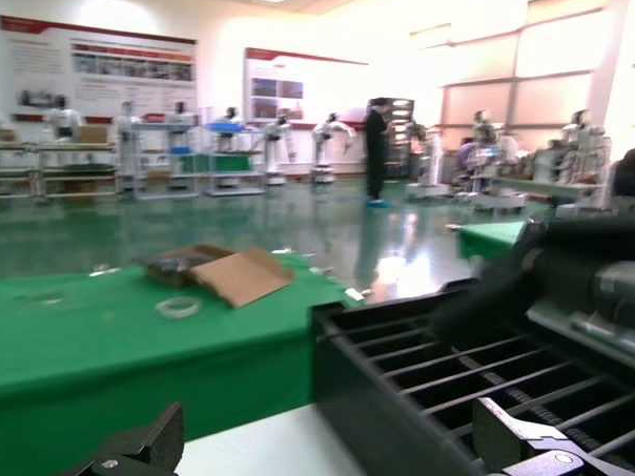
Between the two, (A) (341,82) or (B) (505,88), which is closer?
(B) (505,88)

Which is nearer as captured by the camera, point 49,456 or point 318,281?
point 49,456

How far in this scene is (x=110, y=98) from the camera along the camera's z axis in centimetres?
667.9

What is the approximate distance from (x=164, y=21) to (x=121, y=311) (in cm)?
730.4

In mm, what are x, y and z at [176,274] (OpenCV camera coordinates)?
(-394, 103, 1146)

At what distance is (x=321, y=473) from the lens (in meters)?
0.529

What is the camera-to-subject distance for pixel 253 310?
40.04 inches

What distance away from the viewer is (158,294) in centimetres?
108.2

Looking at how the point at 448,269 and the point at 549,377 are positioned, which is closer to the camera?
the point at 549,377

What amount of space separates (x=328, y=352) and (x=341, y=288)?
62.9 centimetres

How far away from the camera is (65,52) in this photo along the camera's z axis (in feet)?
20.697

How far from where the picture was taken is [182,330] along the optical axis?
2.969ft

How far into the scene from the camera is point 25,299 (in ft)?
3.340

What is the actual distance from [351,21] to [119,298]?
8184mm

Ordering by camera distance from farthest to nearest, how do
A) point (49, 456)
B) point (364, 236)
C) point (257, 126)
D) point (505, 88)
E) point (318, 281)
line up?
point (257, 126)
point (505, 88)
point (364, 236)
point (318, 281)
point (49, 456)

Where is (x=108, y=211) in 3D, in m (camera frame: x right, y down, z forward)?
(-2.772, -0.349, 5.431)

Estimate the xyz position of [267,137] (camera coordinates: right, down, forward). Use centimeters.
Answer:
(-85.9, -173.8, 711.4)

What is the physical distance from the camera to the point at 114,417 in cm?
76.9

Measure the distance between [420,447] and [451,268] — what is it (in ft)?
11.283

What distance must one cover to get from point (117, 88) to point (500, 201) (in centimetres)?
621.9

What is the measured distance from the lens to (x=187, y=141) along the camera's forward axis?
6673 millimetres

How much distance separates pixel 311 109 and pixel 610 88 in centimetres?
472.0

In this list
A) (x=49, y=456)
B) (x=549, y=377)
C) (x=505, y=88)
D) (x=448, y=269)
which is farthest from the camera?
(x=505, y=88)
